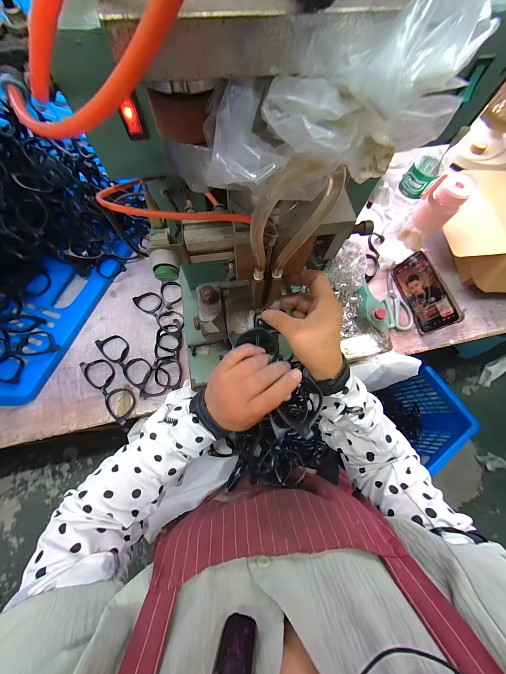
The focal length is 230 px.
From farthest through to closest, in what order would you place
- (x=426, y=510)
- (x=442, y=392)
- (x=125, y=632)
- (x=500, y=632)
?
1. (x=442, y=392)
2. (x=426, y=510)
3. (x=125, y=632)
4. (x=500, y=632)

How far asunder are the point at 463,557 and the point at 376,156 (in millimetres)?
290

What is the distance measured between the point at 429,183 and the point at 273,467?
658 millimetres

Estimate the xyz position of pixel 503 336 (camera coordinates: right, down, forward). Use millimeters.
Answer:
(1135, -2, 1060)

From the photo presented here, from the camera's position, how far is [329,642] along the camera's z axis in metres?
0.162

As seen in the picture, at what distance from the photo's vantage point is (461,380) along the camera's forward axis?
126.9cm

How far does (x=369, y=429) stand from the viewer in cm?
28.0

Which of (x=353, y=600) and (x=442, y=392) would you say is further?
(x=442, y=392)

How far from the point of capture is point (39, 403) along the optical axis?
16.58 inches

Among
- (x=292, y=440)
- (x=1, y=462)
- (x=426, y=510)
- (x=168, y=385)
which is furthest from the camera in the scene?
(x=1, y=462)

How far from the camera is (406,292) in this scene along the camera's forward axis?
52.1cm

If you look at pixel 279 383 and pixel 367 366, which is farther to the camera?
pixel 367 366

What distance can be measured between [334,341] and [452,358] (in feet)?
4.851

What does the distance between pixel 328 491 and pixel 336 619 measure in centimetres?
11.1

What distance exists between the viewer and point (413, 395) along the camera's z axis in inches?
38.11

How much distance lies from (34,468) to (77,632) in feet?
4.106

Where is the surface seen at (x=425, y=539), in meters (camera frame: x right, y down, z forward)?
(0.153, 0.179, 0.207)

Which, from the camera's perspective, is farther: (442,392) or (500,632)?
(442,392)

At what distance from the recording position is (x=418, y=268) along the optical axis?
1.610 feet

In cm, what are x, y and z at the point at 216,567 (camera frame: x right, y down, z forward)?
(-3.2, 20.0, 20.3)

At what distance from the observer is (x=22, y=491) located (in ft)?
3.256

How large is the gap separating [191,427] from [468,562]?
0.869ft

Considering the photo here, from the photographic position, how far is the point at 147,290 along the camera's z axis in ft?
1.650
